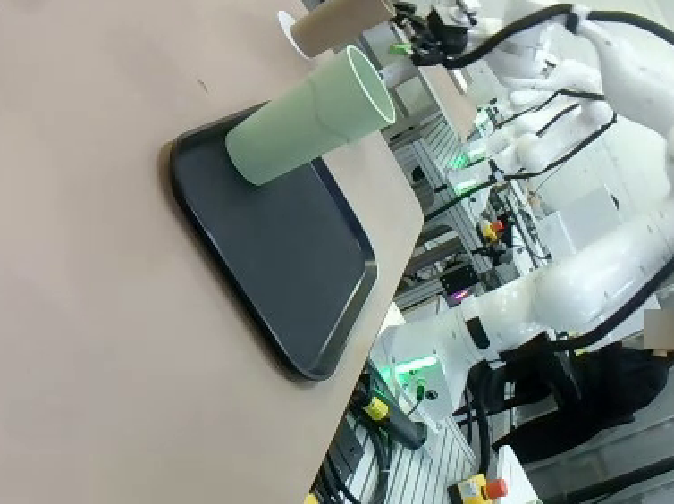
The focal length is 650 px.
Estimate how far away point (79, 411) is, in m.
0.358
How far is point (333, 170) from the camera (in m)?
0.883
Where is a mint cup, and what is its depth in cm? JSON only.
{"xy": [340, 102], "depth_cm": 55.5}
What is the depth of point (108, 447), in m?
0.367
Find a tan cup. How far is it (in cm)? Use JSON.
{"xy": [360, 8], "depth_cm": 92.6}
